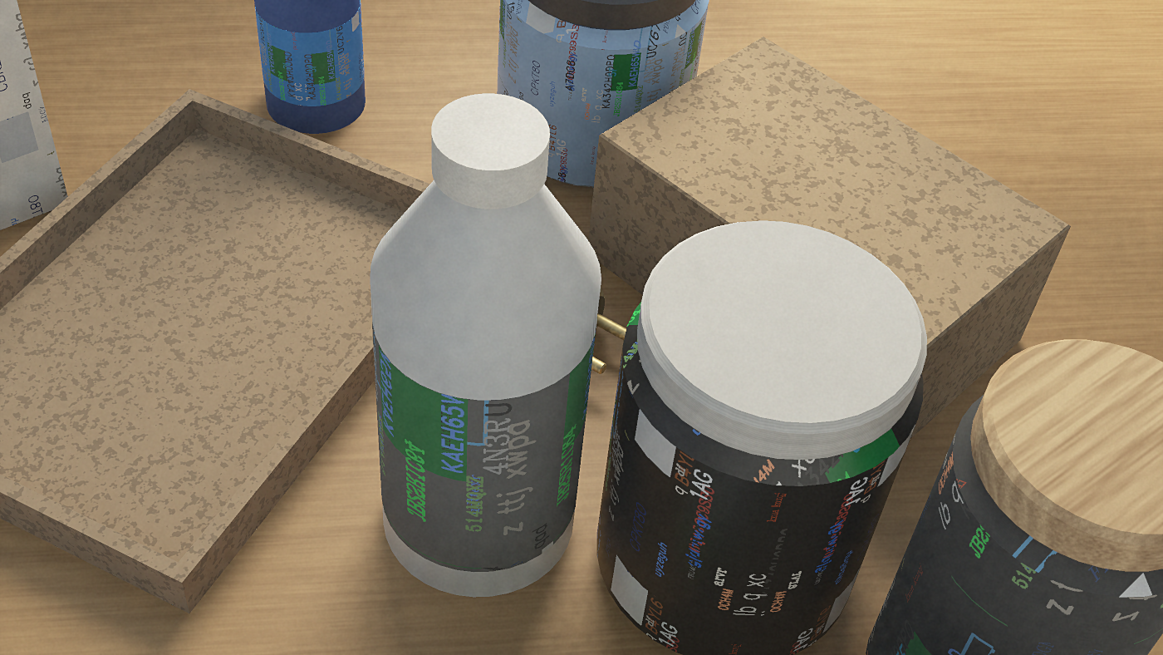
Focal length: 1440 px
Prompt: Can you tell if the bottle seen at x=483, y=357 is more than 23 centimetres away from the camera? Format: JSON
Response: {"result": true}

Prompt: The jar seen at x=756, y=436 from the tray seen at x=187, y=341, distance (cm)? Format: JSON
Response: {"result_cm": 24.6}

Prompt: How far does pixel x=438, y=580 sit from the bottle seen at x=483, y=357 (cm)? Format: JSON
Response: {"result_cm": 11.3}

Prompt: What's the depth to the jar seen at x=756, y=436 (cm)? Format: JSON
Response: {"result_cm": 37.4}

Prompt: nearer the camera? pixel x=1112, y=297 or pixel x=466, y=263
Format: JSON
Response: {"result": "pixel x=466, y=263"}

Prompt: distance from camera to pixel x=966, y=347 (cm)? Format: JSON
Response: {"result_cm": 50.8}

Prompt: Estimate how far pixel x=466, y=263 lies from pixel x=971, y=81 in the physical scene. I need it in cm. Format: JSON
Response: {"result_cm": 37.9}

